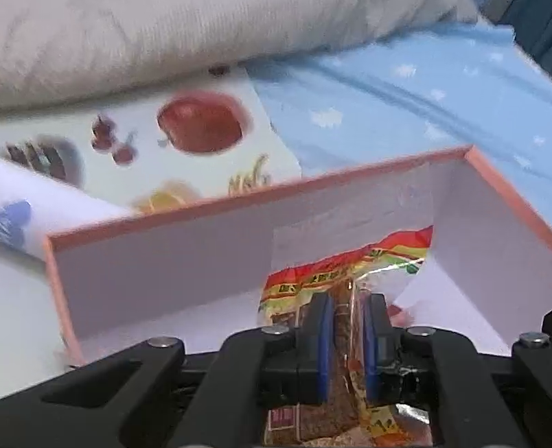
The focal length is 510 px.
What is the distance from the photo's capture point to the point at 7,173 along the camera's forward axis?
344 mm

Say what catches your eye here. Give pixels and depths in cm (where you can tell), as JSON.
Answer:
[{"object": "red-and-yellow snack packet", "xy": [349, 271]}, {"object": "open pink box", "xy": [158, 271], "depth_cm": 31.6}, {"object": "white tube", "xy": [0, 195], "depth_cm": 33.5}, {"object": "grey duvet", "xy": [130, 3], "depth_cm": 48.7}]

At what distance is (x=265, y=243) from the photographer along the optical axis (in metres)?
0.356

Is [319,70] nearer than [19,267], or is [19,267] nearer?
[19,267]

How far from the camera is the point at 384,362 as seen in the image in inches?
3.99

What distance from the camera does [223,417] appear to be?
0.242 feet

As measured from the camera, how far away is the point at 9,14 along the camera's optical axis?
1.416ft

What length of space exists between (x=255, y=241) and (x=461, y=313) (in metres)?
0.209

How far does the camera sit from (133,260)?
0.980ft

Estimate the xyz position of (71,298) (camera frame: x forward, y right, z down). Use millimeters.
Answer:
(294, -125, 46)

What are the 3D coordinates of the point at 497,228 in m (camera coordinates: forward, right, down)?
(0.396, 0.181, 0.006)

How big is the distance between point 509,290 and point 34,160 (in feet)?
1.406

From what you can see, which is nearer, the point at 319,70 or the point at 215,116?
the point at 215,116

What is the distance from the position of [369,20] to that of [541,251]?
1.471 feet

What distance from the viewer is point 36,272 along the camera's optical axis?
363mm

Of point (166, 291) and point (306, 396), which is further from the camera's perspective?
point (166, 291)

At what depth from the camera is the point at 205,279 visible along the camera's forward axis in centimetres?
35.0

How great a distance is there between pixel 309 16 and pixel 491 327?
0.397 metres
